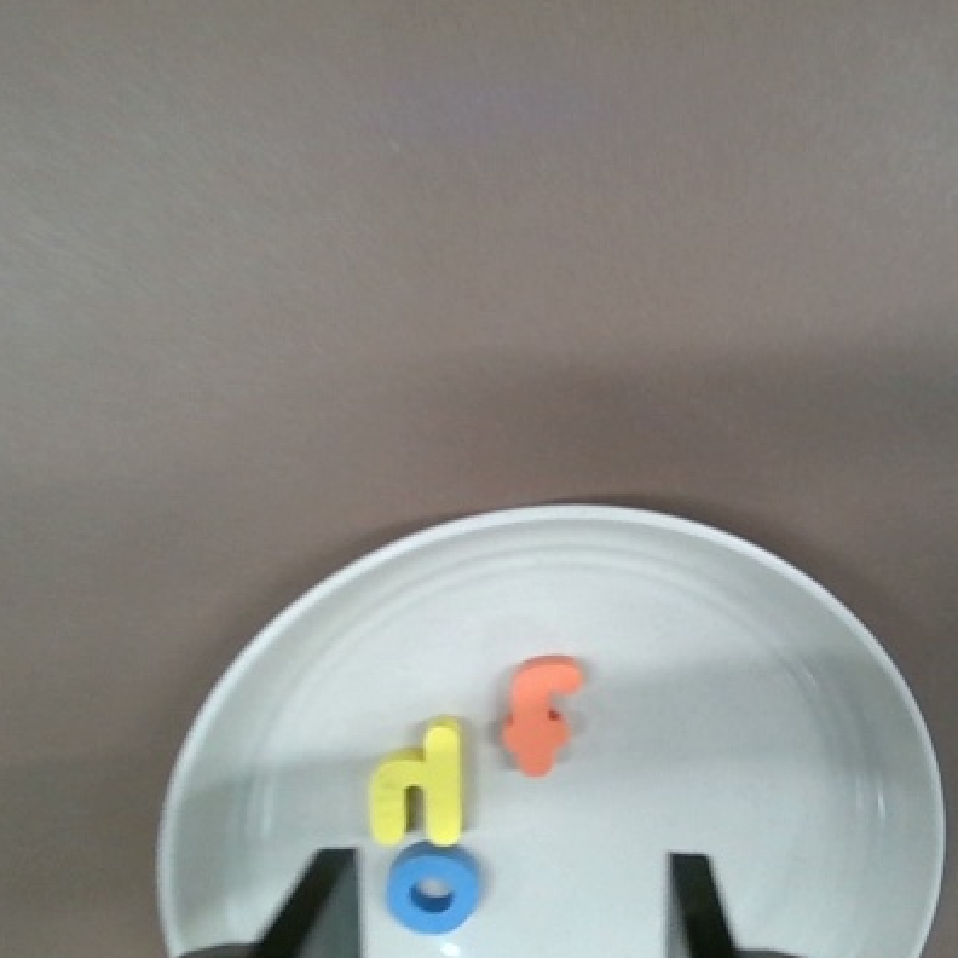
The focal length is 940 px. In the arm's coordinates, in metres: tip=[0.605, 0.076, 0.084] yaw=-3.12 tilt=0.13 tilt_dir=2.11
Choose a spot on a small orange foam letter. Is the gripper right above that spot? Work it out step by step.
Small orange foam letter: at (533, 729)
Where the gripper would land: (513, 720)
Gap right in the picture ≈ 0.005 m
Gap up in the picture ≈ -0.003 m
Picture right, in the arm's axes = (cos(yaw), sin(yaw)) = (cos(-3.12), sin(-3.12)) = (-1.000, -0.022)
Picture up, in the arm's axes = (-sin(yaw), cos(yaw)) = (0.022, -1.000)
Move = gap right × picture right + gap up × picture up = 0.005 × (-1.000, -0.022) + (-0.003) × (0.022, -1.000) = (-0.005, 0.003) m
Target = tip + move = (0.605, 0.076) + (-0.005, 0.003) = (0.600, 0.079) m
Length of the move = √((-0.005)² + 0.003²) = 0.006 m
Lined up (within 0.02 m)? 0.006 < 0.02, so yes
